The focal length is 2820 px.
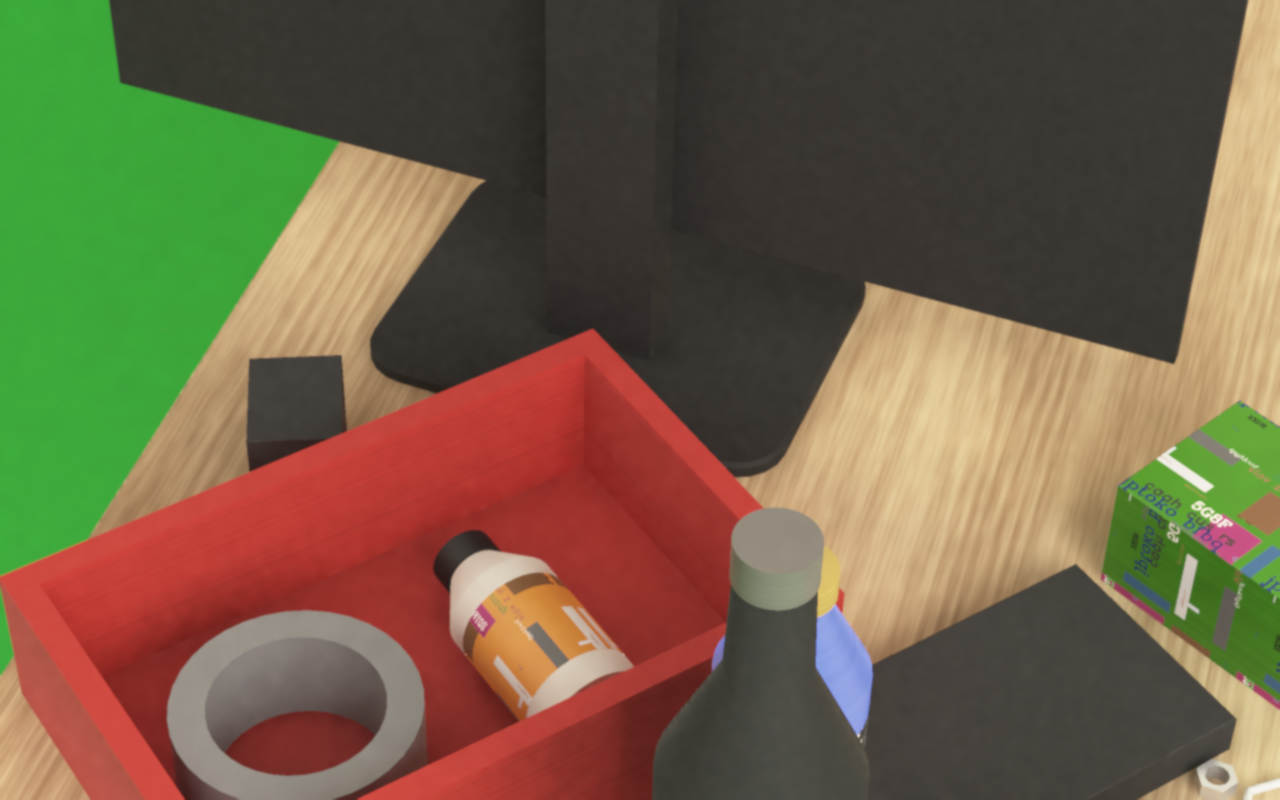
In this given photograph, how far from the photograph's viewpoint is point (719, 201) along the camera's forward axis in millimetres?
1355

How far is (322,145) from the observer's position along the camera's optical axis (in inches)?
114.13

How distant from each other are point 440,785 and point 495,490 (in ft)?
0.78

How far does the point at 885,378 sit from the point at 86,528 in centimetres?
124.8

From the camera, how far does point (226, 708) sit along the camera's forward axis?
47.59 inches

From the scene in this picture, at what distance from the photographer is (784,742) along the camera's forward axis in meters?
0.95

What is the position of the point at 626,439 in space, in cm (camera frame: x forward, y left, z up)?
(130.6, 0.6, -1.8)

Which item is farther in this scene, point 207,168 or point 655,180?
point 207,168

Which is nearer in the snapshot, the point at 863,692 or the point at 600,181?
the point at 863,692

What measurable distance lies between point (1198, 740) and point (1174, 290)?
0.684ft

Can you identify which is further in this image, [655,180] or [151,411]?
[151,411]

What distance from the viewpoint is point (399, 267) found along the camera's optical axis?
1.47 meters

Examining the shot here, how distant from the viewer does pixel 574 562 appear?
1.31m

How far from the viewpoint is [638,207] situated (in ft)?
4.40

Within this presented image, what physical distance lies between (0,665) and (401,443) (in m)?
1.20

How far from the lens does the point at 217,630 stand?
1278 millimetres

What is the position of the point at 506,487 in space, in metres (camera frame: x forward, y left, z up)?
(1.337, 0.063, -0.041)

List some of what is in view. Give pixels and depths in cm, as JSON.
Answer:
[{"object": "box", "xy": [1039, 705], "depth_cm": 122.9}]
